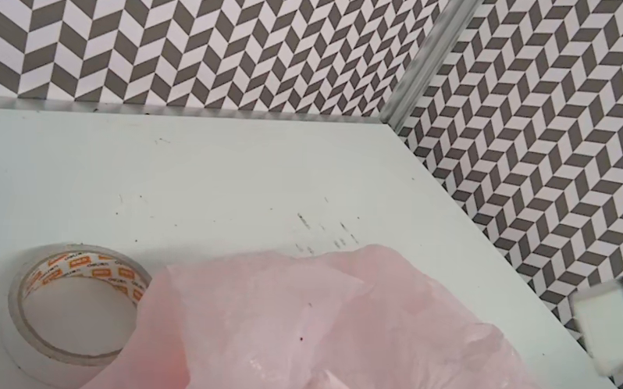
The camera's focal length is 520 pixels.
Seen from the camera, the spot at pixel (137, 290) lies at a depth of 38.1cm.
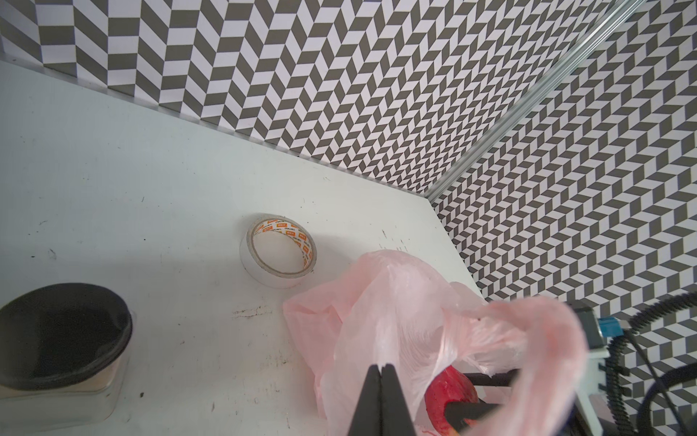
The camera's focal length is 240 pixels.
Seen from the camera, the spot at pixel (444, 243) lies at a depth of 68.1cm.
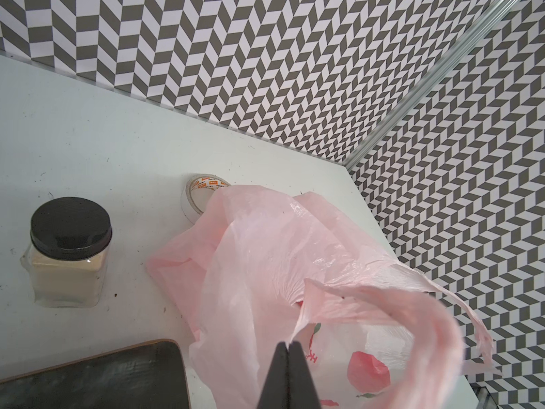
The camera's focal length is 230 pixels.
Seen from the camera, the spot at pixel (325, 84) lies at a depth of 56.5cm.
